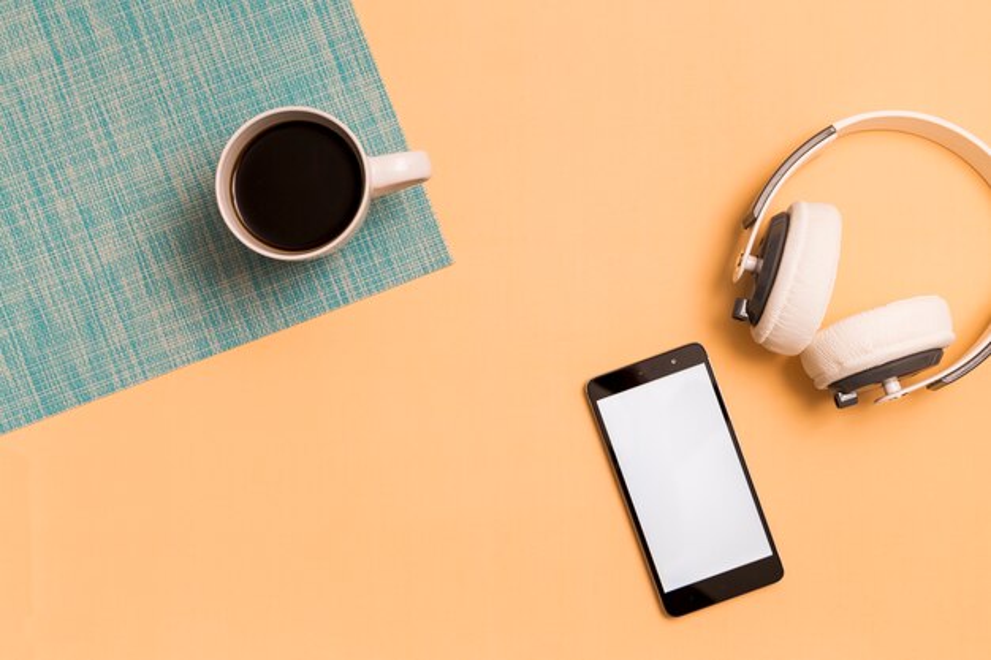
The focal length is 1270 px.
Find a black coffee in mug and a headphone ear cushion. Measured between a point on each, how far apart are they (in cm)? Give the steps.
Black coffee in mug: pixel (298, 185), depth ≈ 68.6 cm
Headphone ear cushion: pixel (877, 337), depth ≈ 71.4 cm
Difference in the image plane ≈ 33.3 cm
Depth difference = 71.4 - 68.6 = 2.8 cm
Distance = √(difference in the image plane² + depth difference²) = √(33.3² + 2.8²) = 33.4 cm
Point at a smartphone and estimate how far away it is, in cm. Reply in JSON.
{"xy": [684, 480], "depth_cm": 77.9}
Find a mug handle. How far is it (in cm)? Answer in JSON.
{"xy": [398, 171], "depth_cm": 66.2}
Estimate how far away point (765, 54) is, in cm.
77.9
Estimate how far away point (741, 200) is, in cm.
77.5
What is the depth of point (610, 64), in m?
0.77
